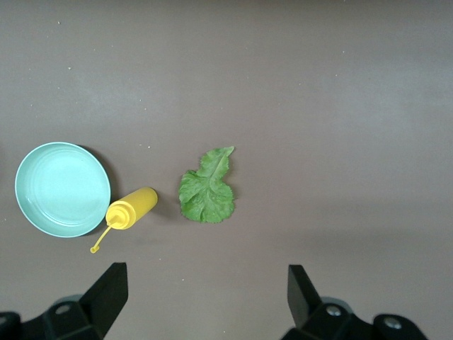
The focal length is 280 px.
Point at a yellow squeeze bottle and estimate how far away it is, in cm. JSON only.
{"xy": [126, 210], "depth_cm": 42.5}
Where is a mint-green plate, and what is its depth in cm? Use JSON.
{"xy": [61, 182], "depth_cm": 57.2}
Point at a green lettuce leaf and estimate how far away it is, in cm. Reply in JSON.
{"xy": [207, 198], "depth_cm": 56.0}
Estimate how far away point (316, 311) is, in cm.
10.6
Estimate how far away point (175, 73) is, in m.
0.542
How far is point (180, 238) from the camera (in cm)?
58.4
